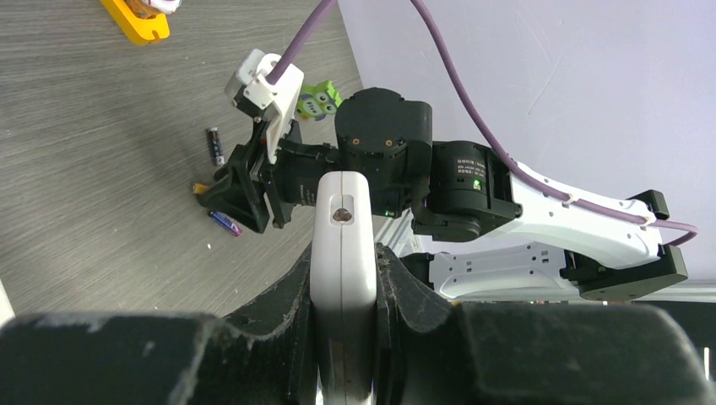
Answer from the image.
viewer distance to the spot at <277, 144> (cm):
30.2
the spot at <319, 196> vs the spot at <354, 85> farther:
spot at <354, 85>
front-most of the spot at <133, 173>, the spot at <392, 142>:
spot at <392, 142>
